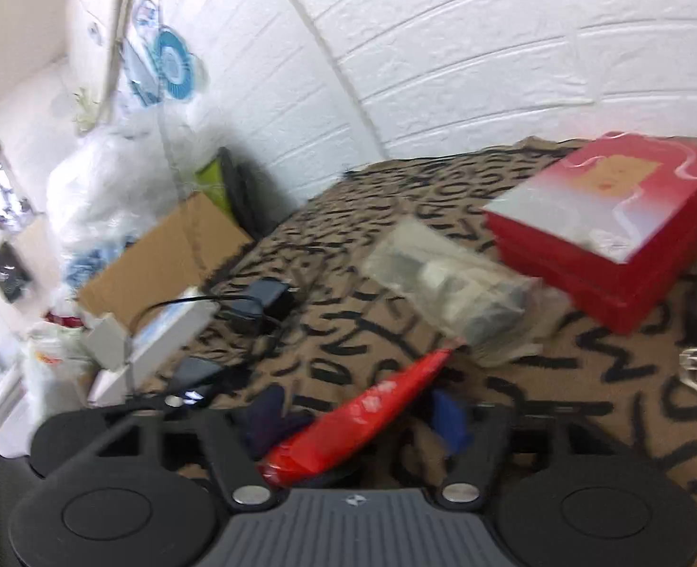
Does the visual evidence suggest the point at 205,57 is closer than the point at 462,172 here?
No

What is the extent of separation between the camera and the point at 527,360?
12.3 centimetres

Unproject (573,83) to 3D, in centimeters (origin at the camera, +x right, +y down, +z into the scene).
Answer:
(20.8, -19.5, 24.5)

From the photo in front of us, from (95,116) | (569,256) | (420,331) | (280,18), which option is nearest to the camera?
(569,256)

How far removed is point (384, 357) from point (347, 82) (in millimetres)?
392

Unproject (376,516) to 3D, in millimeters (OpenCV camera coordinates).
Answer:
(4, 38, 48)

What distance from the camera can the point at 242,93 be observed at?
54.8cm

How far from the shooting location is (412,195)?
0.315 meters

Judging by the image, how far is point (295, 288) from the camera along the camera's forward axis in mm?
296

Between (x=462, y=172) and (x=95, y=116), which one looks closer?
(x=462, y=172)

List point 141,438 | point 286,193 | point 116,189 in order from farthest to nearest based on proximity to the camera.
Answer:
1. point 286,193
2. point 116,189
3. point 141,438

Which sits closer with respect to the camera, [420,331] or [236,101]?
[420,331]

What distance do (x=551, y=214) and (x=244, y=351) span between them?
212 mm

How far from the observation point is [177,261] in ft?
1.721

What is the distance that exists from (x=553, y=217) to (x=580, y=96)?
9.24 inches

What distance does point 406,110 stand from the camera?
394 mm

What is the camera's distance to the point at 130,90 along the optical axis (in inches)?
31.65

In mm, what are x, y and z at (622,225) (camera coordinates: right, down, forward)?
(101, -24, 101)

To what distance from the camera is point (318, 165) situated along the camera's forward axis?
56.4 centimetres

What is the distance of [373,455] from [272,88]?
1.807 ft

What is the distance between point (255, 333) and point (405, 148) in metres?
0.307

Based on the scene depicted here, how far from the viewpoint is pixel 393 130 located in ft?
1.408

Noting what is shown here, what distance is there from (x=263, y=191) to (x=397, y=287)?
0.591 metres
